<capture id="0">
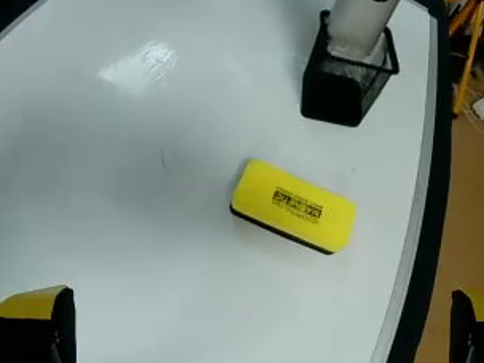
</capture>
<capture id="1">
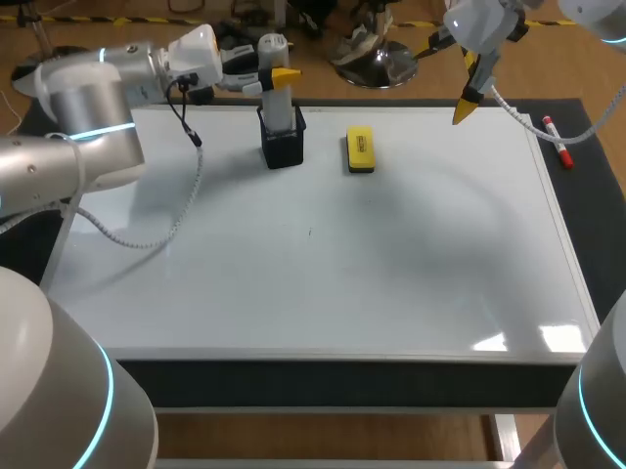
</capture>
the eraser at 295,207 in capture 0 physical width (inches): 2.1
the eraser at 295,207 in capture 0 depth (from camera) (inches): 11.5
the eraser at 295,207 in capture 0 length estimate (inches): 4.5
